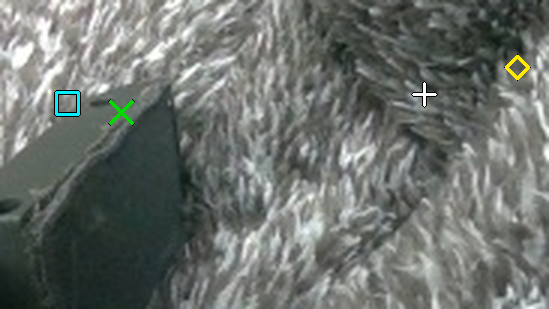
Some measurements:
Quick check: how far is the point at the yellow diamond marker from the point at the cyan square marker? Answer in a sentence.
It comes to 7.1 cm.
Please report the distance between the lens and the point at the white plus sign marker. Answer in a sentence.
It's about 9.6 cm away.
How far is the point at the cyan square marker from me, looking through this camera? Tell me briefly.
Maybe 11.2 cm.
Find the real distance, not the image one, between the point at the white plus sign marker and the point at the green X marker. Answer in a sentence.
That's roughly 4.3 cm.
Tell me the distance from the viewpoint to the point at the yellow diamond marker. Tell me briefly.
Looks like 9.1 cm.
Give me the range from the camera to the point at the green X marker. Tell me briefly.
9.5 cm, roughly.
